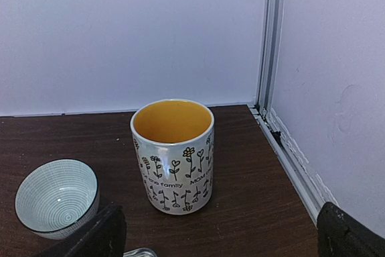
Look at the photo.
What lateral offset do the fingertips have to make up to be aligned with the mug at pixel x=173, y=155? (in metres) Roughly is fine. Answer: 0.04 m to the left, more or less.
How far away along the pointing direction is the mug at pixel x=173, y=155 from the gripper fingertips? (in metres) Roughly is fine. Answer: Looks like 0.10 m.
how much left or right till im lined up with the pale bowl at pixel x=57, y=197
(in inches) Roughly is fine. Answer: For the pale bowl at pixel x=57, y=197: 8 in to the left.
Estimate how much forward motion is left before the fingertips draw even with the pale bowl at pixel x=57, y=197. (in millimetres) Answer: Looks like 92 mm.
